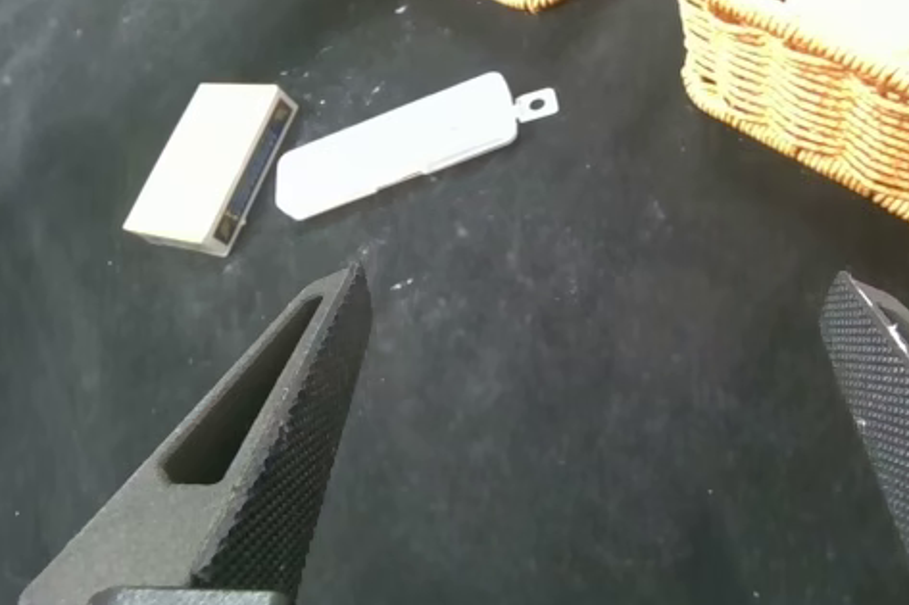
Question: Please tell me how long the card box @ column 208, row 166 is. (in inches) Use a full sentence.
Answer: The estimate for the length of the card box @ column 208, row 166 is 3.9in.

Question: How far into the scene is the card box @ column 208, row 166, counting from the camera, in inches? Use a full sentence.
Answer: The z-distance from the camera to the card box @ column 208, row 166 is 13.0in.

